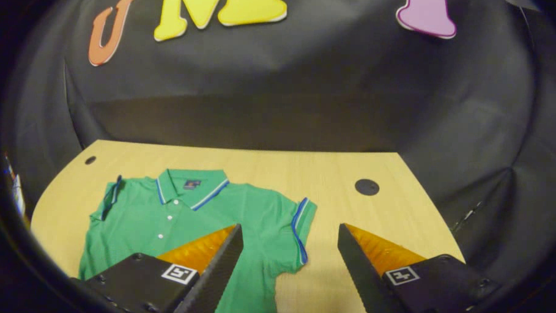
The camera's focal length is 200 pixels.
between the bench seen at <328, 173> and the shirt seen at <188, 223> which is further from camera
the bench
